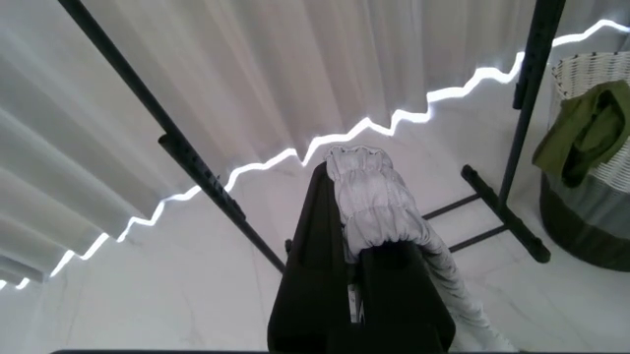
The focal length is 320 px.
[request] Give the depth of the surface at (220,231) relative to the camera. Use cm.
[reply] Estimated at 135.6 cm.
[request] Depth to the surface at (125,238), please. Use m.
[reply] About 1.486 m from the camera.
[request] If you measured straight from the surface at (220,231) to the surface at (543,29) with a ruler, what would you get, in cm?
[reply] Approximately 123.8 cm.
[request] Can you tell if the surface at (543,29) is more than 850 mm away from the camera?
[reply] No
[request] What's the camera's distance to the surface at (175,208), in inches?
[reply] About 59.6 in from the camera.
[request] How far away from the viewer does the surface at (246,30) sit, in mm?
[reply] It's roughly 1074 mm from the lens.
